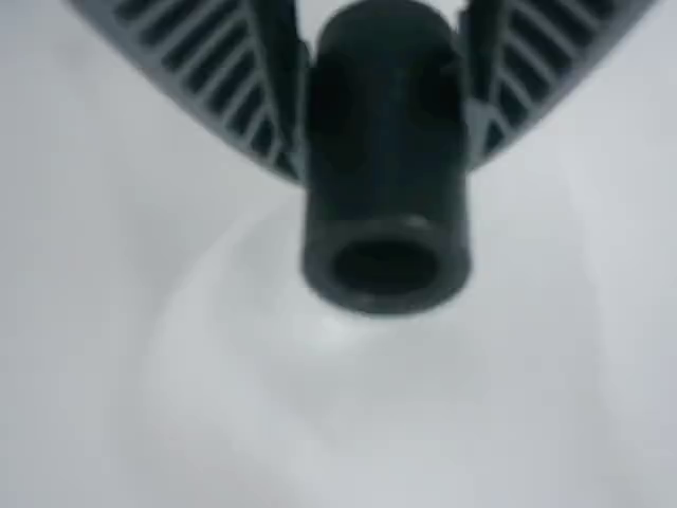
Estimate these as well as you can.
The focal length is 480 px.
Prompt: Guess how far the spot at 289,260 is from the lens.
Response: 16.1 centimeters

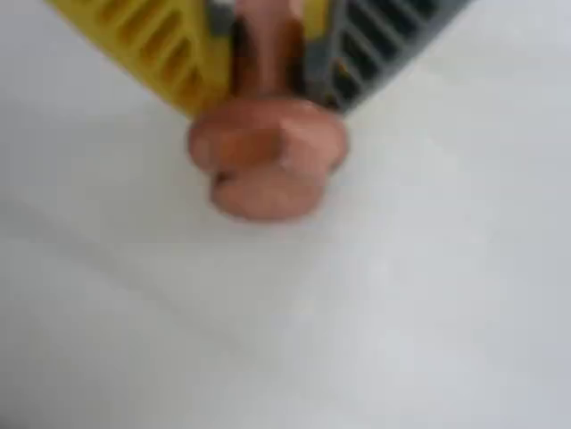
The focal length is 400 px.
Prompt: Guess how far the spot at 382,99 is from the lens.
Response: 13.5 centimeters

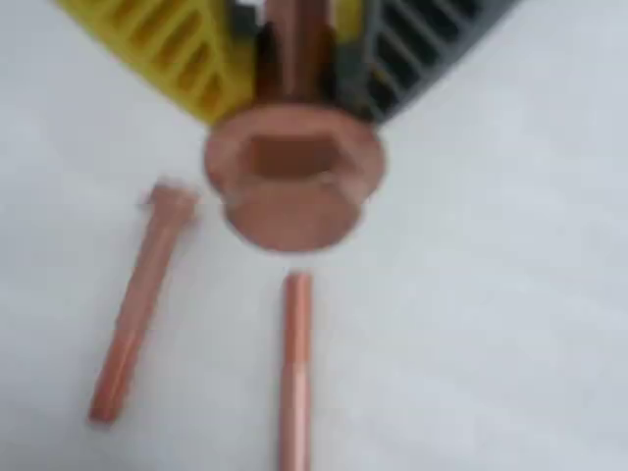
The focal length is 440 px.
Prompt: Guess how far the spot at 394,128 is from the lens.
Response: 28.0 centimeters

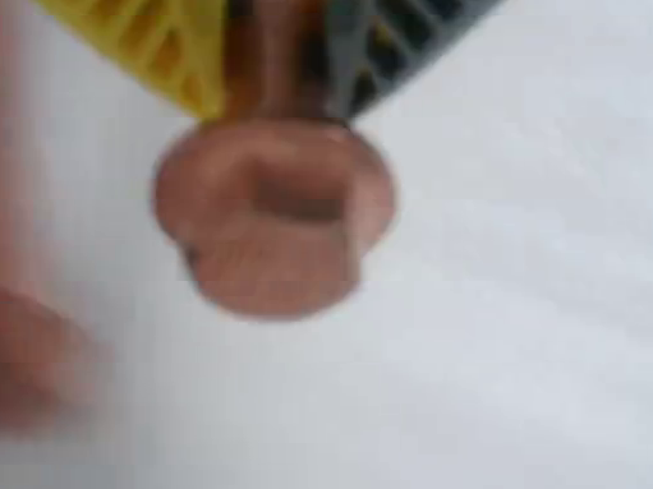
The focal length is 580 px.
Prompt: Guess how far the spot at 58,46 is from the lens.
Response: 15.2 centimeters

